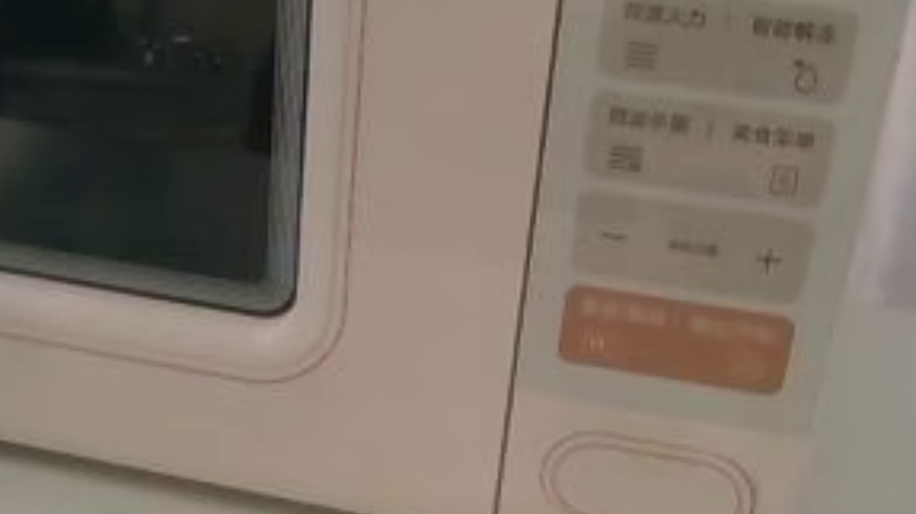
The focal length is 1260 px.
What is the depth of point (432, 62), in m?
0.318
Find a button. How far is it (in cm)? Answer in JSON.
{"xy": [675, 493], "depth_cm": 34.3}
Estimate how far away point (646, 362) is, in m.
0.331
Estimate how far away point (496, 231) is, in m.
0.329
